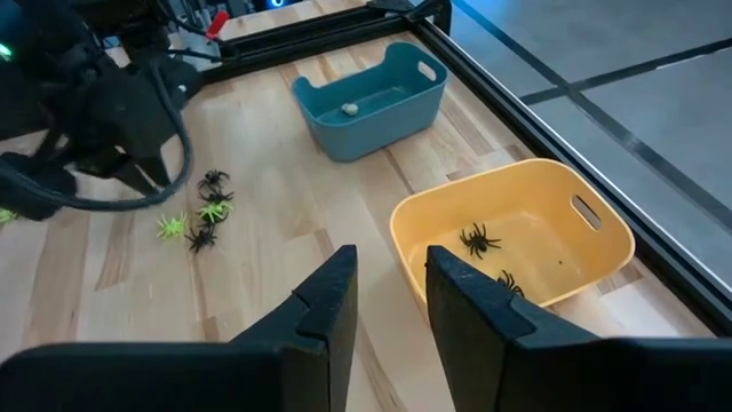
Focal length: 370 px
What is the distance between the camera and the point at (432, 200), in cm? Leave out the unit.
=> 29.4
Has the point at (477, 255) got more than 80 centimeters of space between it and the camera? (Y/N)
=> N
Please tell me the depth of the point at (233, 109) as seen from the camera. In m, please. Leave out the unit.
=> 0.473
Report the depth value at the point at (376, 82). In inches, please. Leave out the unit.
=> 17.8
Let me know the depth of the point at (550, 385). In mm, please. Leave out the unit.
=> 50
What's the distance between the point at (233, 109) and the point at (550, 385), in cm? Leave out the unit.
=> 48.5
